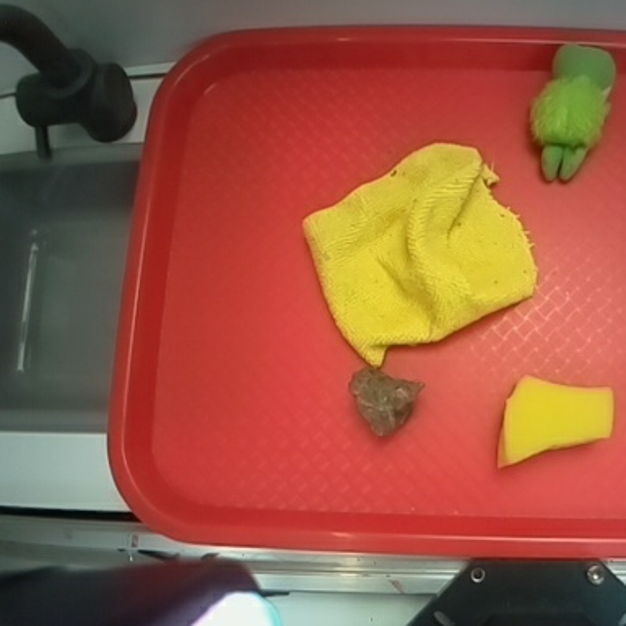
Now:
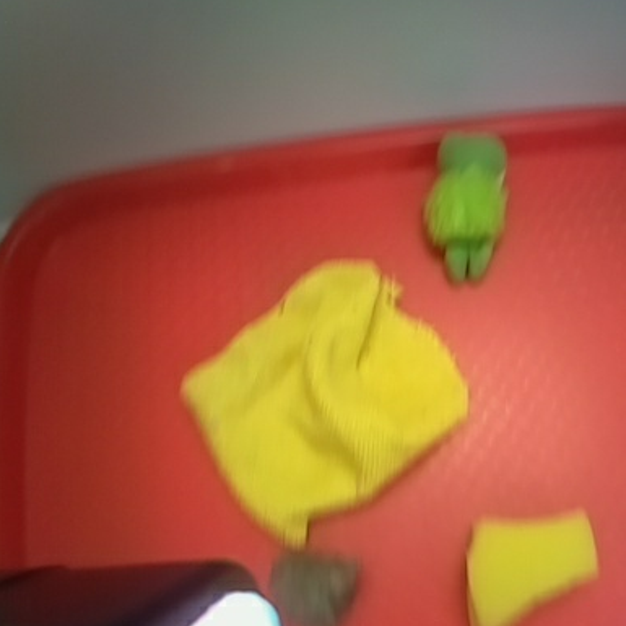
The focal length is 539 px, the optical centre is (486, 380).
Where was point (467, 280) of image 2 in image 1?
[557, 178]
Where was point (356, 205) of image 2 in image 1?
[474, 94]
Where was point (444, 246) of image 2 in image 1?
[543, 144]
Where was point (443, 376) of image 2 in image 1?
[518, 256]
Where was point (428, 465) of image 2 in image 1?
[490, 327]
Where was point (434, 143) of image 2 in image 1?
[552, 51]
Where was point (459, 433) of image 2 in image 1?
[522, 305]
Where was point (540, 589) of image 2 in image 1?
[560, 439]
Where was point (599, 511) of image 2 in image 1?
[624, 395]
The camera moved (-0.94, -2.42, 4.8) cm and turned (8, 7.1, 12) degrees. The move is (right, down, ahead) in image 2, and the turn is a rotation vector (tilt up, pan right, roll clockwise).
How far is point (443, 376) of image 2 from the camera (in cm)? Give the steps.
Match in image 1: (518, 256)
Lens distortion: small
Without the rotation = (518, 256) rotated by (-8, -7.1, -12) degrees = (433, 336)
Disparity in y = 336 - 376 = -40 px
Pixels from centre = 336 - 380 = -44 px
Depth = (focal length * move down - pixels from centre * move ahead) / disparity = (539 * (-2.42) - (-44) * 4.8) / (-40) = (-1304.38 - (-211.2)) / (-40) = -1093.18 / (-40) = 27.3 cm
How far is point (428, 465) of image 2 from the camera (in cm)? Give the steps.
Match in image 1: (490, 327)
Lens distortion: small
Without the rotation = (490, 327) rotated by (-8, -7.1, -12) degrees = (420, 409)
Disparity in y = 409 - 465 = -56 px
Pixels from centre = 409 - 380 = 29 px
Depth = (focal length * move down - pixels from centre * move ahead) / disparity = (539 * (-2.42) - 29 * 4.8) / (-56) = (-1304.38 - 139.2) / (-56) = -1443.58 / (-56) = 25.8 cm
